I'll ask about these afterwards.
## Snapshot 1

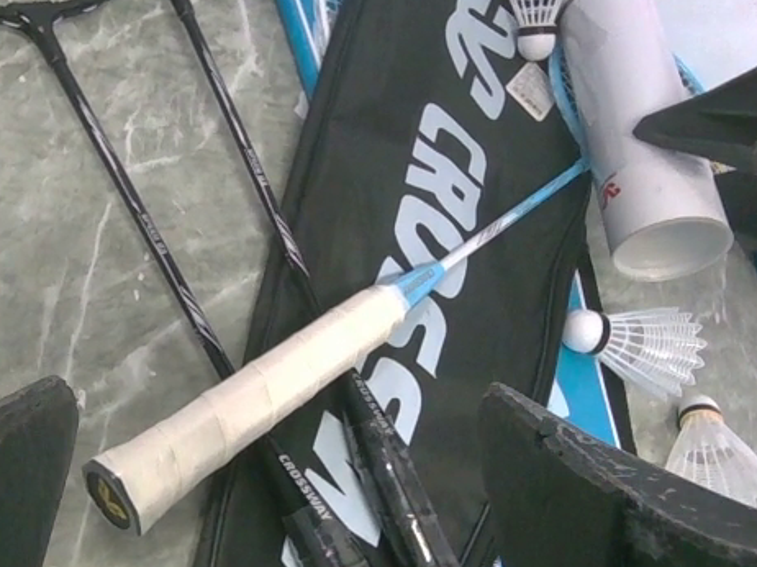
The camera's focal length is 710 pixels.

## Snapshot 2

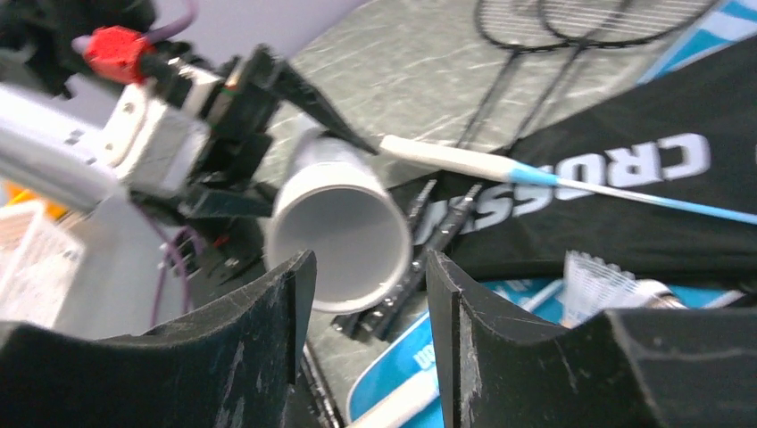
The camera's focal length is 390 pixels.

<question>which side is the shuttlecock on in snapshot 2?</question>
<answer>right</answer>
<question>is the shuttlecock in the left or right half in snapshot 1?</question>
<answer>right</answer>
